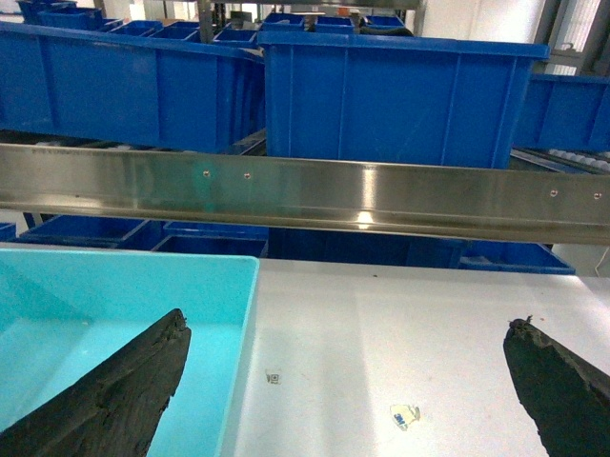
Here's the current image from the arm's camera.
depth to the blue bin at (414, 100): 48cm.
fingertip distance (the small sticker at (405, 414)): 32cm.
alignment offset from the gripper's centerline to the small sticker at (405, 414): Right: 8cm, down: 27cm.
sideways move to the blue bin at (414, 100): Right: 11cm.
